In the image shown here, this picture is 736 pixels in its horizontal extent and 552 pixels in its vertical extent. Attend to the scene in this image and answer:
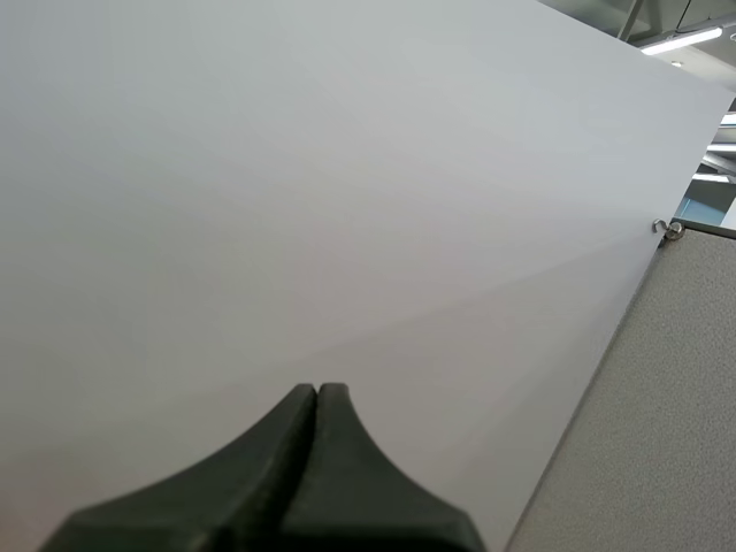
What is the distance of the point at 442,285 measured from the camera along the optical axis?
1.664ft

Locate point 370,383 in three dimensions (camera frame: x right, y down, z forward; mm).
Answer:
(0, 123, 533)

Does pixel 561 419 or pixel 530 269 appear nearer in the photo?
pixel 530 269

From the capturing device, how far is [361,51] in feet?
1.38

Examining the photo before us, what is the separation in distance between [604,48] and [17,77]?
1.826 feet

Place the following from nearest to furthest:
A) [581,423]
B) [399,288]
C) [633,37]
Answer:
[399,288]
[581,423]
[633,37]

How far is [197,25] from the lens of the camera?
39.8 centimetres

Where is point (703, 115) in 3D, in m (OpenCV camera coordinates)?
(0.366, -0.182, 0.486)

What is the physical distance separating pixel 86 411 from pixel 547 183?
0.57 metres

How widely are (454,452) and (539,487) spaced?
5.84 inches

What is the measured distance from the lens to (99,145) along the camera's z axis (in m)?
0.42

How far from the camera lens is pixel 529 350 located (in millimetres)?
550

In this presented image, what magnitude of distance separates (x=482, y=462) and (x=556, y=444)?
0.10 metres

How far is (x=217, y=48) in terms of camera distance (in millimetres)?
405

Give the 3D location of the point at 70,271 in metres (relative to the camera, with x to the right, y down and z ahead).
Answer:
(-0.305, -0.009, 0.449)

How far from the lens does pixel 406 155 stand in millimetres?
456

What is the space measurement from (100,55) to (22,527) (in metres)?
0.54

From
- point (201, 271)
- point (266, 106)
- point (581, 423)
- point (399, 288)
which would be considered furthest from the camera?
point (581, 423)

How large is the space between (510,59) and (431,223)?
18.0 cm

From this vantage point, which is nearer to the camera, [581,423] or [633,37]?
[581,423]

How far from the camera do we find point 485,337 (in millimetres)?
535

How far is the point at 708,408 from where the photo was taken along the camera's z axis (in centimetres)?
43.4

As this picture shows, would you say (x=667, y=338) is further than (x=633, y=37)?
No
